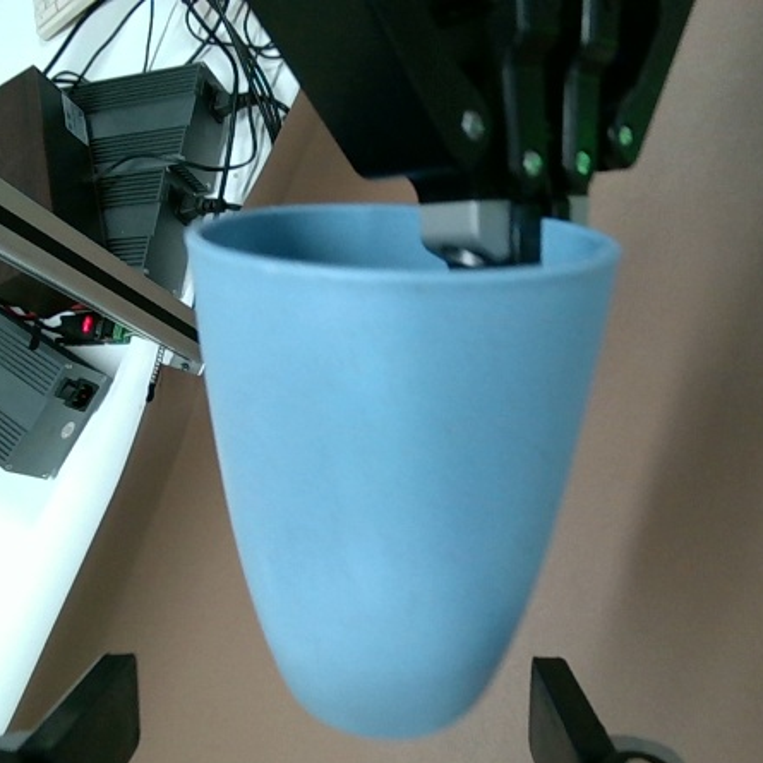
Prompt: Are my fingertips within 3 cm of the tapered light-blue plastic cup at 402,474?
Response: Nope

